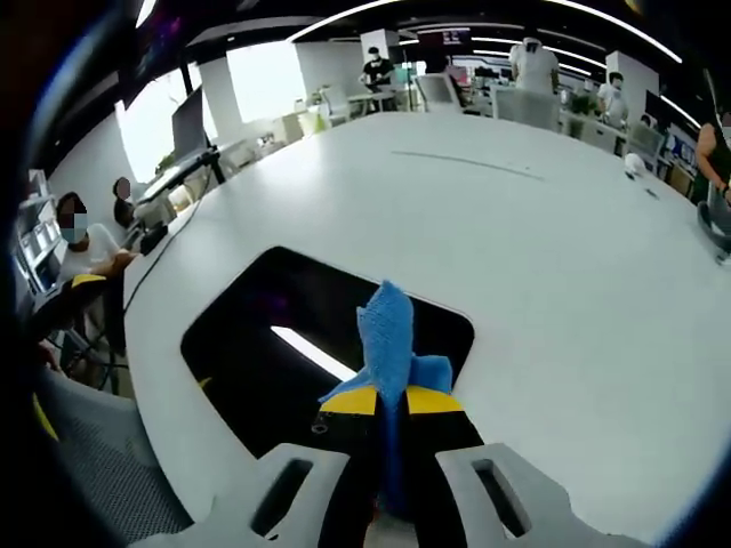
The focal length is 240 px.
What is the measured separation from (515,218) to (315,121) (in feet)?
13.074

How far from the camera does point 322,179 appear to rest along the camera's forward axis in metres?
0.384

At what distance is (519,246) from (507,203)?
0.085 meters

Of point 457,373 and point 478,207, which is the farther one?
point 478,207

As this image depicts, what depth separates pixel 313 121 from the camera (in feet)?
10.641

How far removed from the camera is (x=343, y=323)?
0.560ft

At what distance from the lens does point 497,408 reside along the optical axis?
0.117 meters

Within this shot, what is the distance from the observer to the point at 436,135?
0.518 meters

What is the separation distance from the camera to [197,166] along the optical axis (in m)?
0.533

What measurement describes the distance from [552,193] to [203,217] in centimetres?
63.9

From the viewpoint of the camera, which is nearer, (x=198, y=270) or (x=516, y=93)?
(x=198, y=270)

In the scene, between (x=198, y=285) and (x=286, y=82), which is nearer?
(x=198, y=285)

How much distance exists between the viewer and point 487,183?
0.304m

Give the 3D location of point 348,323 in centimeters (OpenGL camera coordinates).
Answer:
(-2.3, -3.1, -17.0)

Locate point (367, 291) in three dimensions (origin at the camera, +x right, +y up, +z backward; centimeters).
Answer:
(-1.1, -0.9, -18.8)

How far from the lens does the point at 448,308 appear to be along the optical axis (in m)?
0.171

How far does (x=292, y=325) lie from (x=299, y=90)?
18.286 feet
